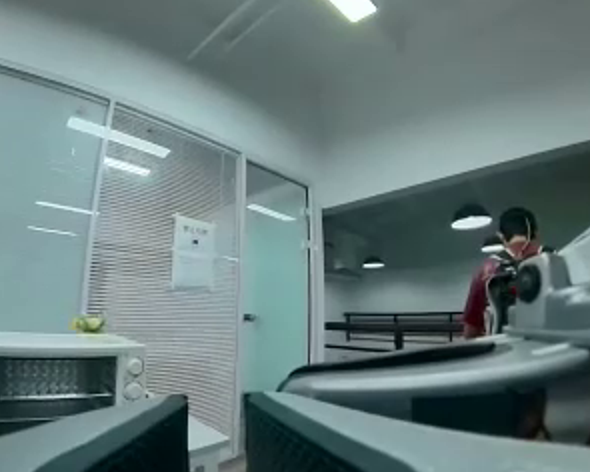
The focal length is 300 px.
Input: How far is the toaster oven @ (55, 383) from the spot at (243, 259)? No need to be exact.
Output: 1.6 m.
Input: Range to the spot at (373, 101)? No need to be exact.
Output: 2.9 m.
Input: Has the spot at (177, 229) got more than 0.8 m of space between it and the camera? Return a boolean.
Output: True
